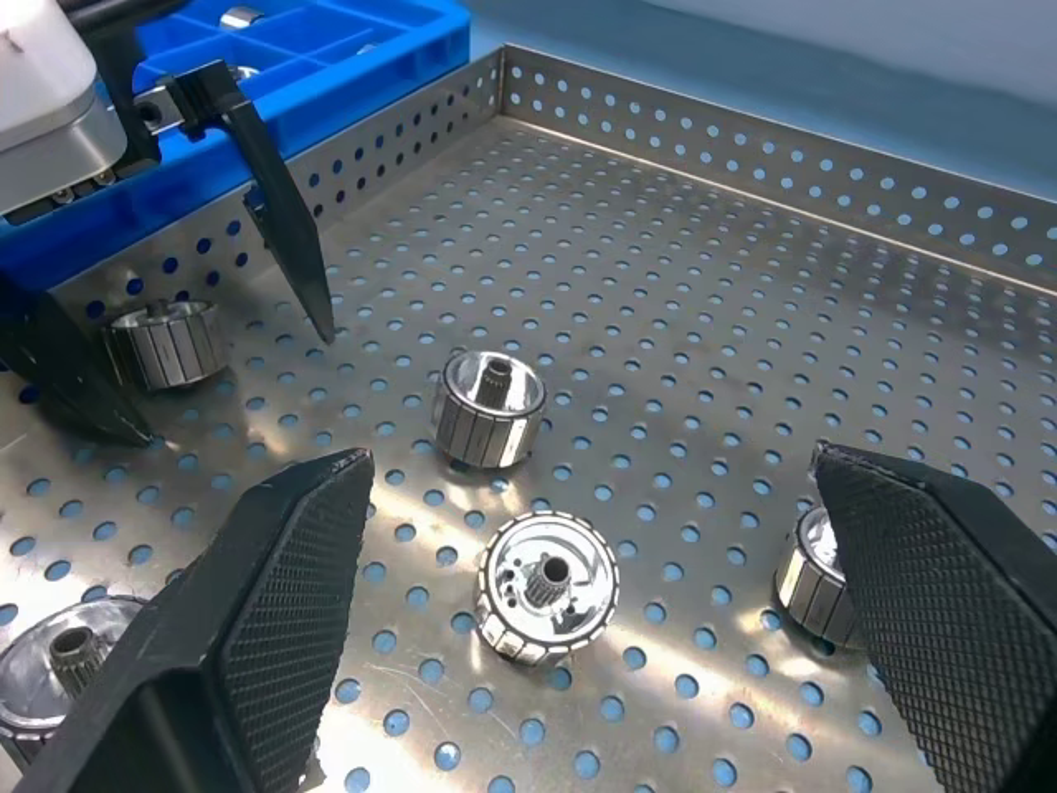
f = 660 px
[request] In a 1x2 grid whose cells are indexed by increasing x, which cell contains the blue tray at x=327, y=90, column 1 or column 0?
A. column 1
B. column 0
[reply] B
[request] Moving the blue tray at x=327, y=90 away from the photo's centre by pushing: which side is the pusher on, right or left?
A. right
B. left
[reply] A
